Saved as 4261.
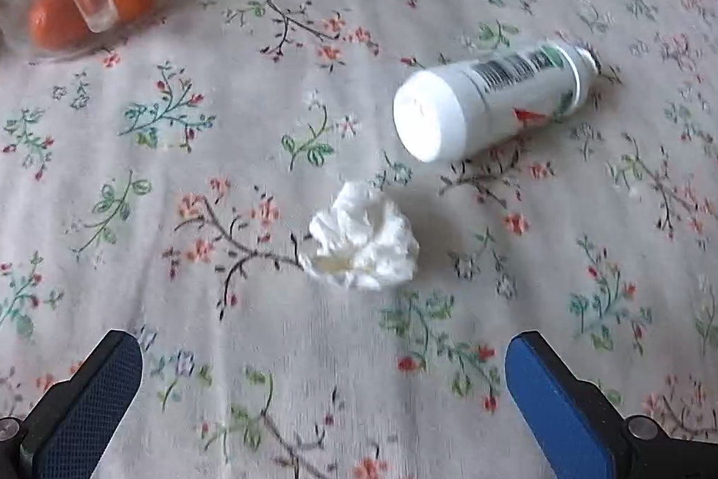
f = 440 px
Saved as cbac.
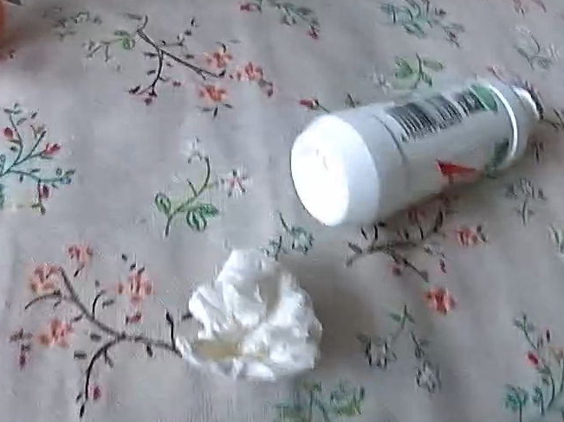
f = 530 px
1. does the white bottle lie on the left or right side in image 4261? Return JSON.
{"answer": "right"}
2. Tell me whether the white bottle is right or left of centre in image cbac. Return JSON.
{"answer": "right"}
